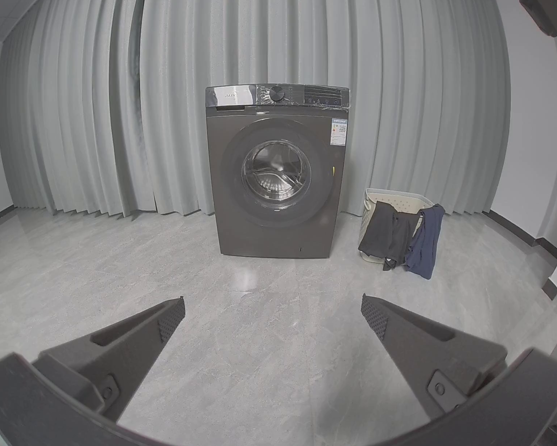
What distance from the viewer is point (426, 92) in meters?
1.030

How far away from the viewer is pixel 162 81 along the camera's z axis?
95.2cm

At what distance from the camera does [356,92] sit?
42.39 inches

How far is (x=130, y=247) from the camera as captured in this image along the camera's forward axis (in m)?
1.000

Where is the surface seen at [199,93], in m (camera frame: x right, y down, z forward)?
(-0.522, -0.854, 1.017)

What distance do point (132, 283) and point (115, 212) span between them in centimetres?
87.2

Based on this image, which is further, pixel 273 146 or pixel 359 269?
pixel 359 269

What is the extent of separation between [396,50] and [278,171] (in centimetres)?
126.5

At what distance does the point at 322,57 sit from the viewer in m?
0.929

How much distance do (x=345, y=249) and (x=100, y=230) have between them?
5.887 feet

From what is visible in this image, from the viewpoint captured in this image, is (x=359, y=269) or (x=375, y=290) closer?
(x=375, y=290)

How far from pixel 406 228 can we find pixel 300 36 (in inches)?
51.84

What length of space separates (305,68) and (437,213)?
1.136 meters

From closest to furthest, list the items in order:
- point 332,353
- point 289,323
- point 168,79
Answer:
point 332,353 < point 289,323 < point 168,79

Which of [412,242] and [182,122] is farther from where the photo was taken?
[182,122]

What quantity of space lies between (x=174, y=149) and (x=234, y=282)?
101.8 centimetres

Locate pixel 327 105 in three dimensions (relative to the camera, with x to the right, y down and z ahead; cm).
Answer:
(19.7, -44.9, 63.7)

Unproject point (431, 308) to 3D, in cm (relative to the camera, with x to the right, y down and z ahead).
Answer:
(69.0, 39.8, 68.5)

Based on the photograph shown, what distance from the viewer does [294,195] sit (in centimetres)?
82.2

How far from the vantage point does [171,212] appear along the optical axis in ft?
4.729

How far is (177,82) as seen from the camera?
98.3cm

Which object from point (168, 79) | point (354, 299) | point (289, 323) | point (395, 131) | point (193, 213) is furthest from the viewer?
point (193, 213)

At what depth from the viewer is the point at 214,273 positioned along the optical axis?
2.938 feet
